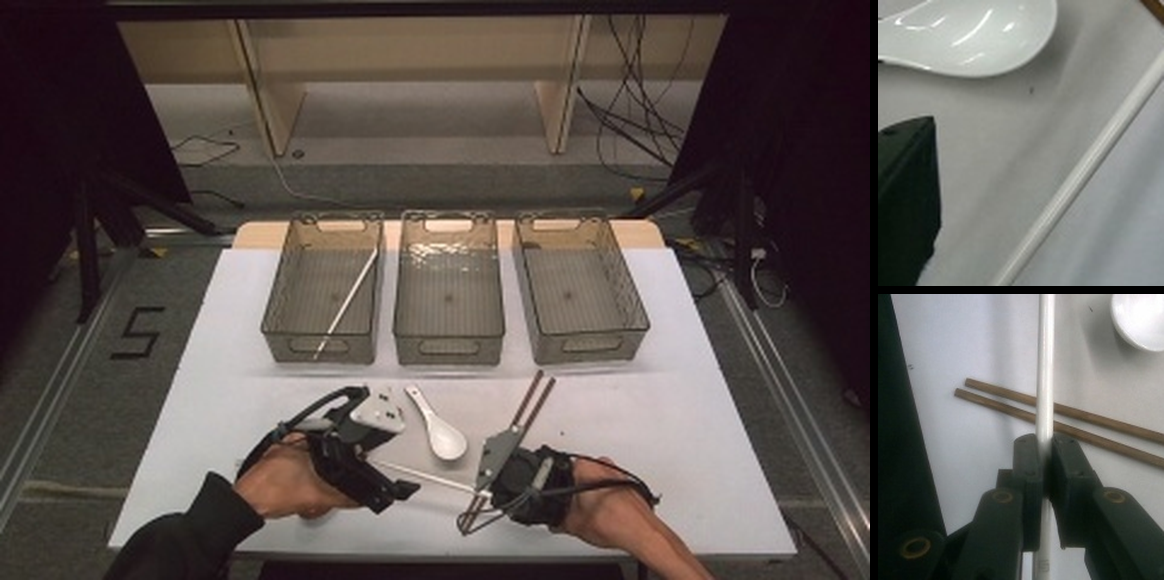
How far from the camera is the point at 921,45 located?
0.610ft

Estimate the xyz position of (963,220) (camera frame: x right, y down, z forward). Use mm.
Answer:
(-20, 28, 182)

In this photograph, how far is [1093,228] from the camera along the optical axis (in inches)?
7.05

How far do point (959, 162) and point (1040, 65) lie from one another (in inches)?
1.95

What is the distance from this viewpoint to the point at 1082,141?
187 mm

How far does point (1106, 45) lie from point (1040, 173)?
0.060 metres

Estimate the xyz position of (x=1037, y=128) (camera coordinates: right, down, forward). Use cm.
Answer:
(0.7, -0.6, 18.9)

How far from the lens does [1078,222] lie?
7.08 inches

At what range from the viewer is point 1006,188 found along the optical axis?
7.23 inches

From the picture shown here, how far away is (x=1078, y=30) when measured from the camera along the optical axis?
19.8 centimetres

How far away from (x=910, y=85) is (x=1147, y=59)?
9.6cm

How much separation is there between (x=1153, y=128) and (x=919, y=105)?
0.092 metres

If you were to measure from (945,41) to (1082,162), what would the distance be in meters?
0.070

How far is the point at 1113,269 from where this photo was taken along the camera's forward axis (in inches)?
6.91

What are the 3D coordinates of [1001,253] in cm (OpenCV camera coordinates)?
(-0.6, 4.0, 17.8)

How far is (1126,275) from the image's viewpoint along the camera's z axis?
175 mm

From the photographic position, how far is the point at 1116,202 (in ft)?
0.594

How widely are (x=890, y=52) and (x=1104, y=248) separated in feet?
0.355
